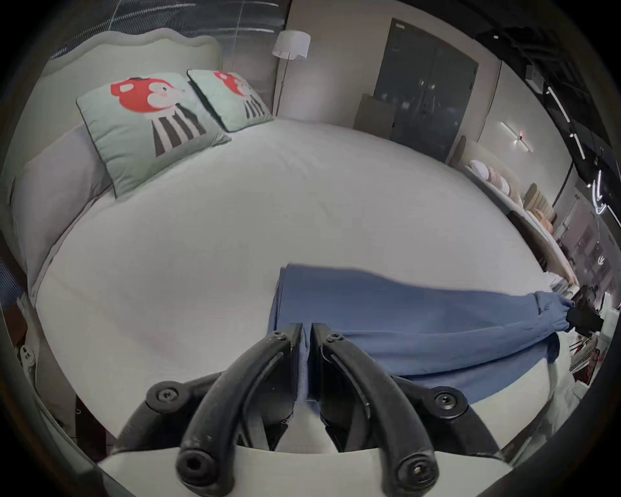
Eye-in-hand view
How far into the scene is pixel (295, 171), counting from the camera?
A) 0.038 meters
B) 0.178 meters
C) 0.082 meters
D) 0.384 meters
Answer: D
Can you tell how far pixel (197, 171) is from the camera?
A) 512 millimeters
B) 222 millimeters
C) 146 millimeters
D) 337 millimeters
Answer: D
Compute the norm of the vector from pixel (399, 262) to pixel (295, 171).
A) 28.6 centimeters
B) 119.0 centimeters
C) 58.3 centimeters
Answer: A
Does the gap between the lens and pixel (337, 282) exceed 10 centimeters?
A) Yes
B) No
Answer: A
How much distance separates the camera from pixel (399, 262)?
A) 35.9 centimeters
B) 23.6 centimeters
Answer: B
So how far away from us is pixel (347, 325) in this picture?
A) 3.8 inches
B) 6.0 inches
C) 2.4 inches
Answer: B
